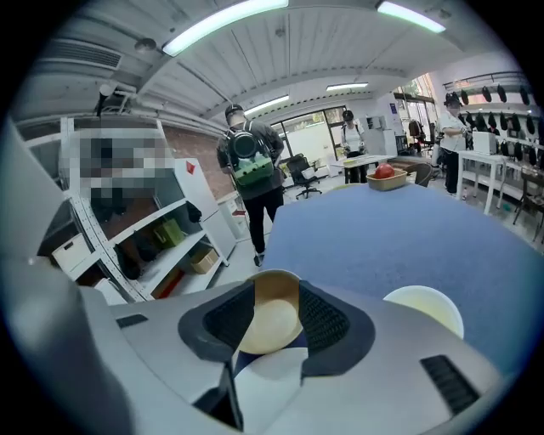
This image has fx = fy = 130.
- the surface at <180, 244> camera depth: 1.2 m.
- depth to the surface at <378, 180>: 0.4 m.
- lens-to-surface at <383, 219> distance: 0.3 m.
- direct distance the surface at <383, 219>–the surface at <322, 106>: 5.5 m.
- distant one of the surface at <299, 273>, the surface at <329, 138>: The surface at <329, 138>.
